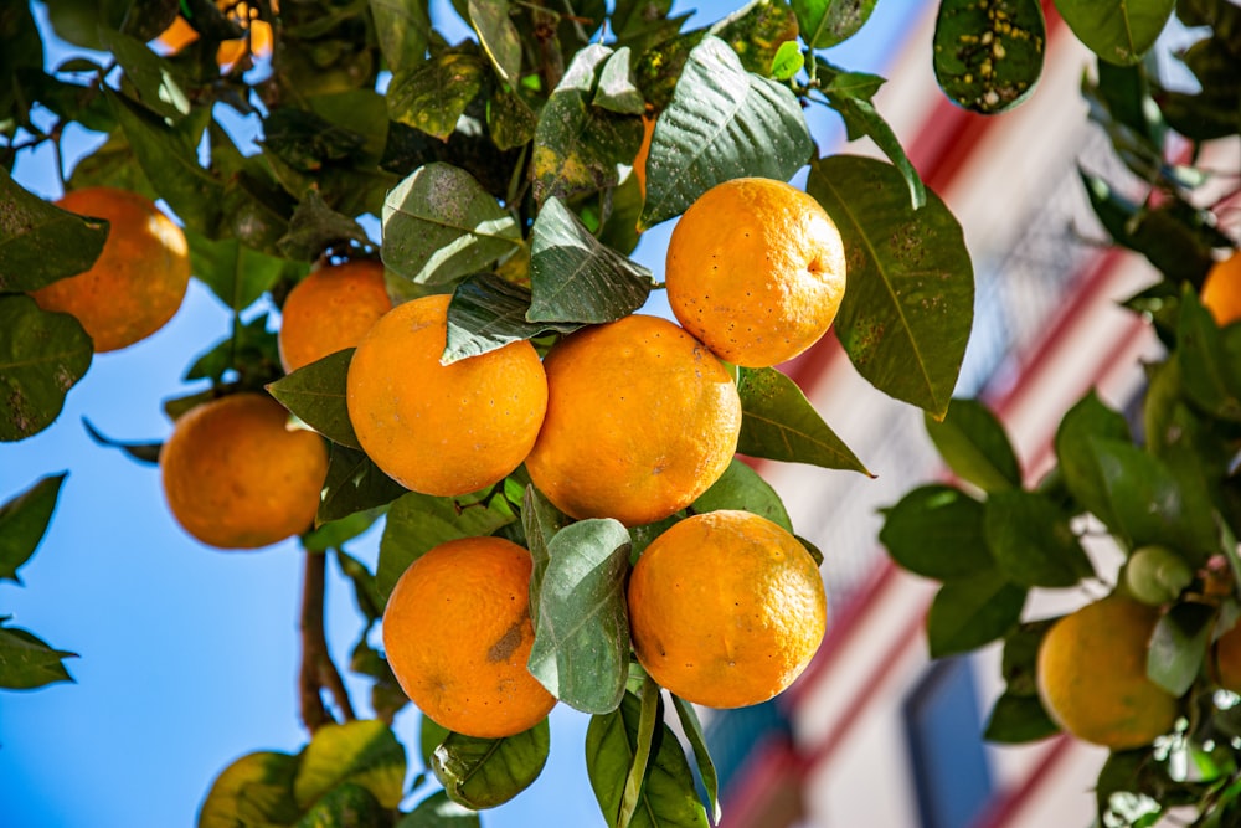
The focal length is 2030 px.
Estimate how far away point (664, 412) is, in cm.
65.9
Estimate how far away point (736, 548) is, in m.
0.659
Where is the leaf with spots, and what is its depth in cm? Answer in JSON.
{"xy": [897, 279], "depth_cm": 74.9}
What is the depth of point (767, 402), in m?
0.733
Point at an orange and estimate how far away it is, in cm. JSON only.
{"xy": [633, 422], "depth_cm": 65.8}
